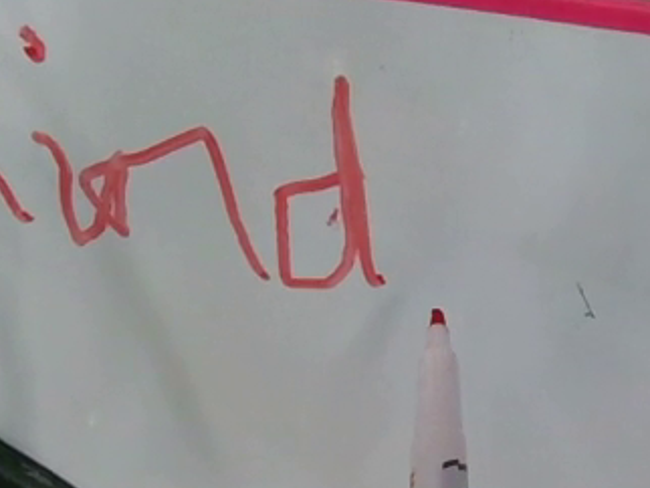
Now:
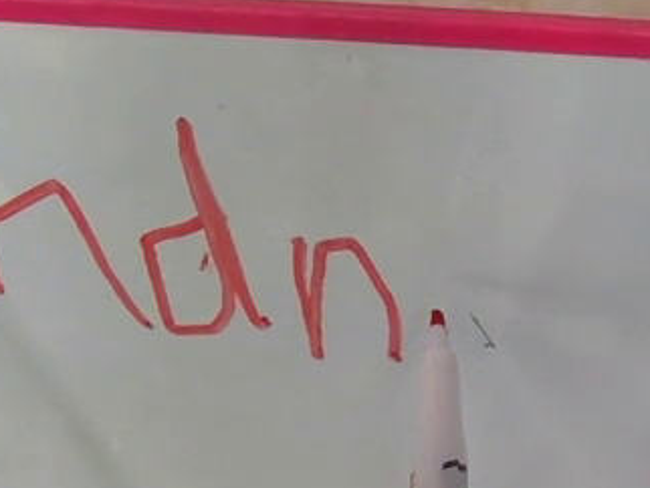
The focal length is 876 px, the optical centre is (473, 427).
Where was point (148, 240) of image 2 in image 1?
[282, 193]
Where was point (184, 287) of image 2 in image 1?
[308, 241]
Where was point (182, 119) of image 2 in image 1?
[341, 78]
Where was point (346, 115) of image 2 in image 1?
[495, 85]
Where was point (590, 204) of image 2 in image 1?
out of view
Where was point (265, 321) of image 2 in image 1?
[380, 279]
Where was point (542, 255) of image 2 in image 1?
out of view
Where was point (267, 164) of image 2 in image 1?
[412, 126]
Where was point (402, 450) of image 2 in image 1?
[486, 414]
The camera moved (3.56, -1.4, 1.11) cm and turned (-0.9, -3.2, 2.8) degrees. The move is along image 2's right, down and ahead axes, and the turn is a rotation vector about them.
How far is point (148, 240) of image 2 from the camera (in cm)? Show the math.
Match in image 1: (282, 193)
Lens distortion: small
Without the rotation = (282, 193) rotated by (0.9, 3.2, -2.8) degrees = (321, 189)
Shift in x = 321 - 148 = 173 px
Pixels from centre = 321 - 473 = -152 px
Depth = (focal length * move right - pixels from centre * move ahead) / shift = (876 * 3.56 - (-152) * 1.11) / 173 = (3118.56 - (-168.72)) / 173 = 3287.28 / 173 = 19.0 cm
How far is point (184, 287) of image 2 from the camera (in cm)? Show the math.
Match in image 1: (308, 241)
Lens distortion: small
Without the rotation = (308, 241) rotated by (0.9, 3.2, -2.8) degrees = (349, 235)
Shift in x = 349 - 184 = 165 px
Pixels from centre = 349 - 473 = -124 px
Depth = (focal length * move right - pixels from centre * move ahead) / shift = (876 * 3.56 - (-124) * 1.11) / 165 = (3118.56 - (-137.64)) / 165 = 3256.2 / 165 = 19.7 cm
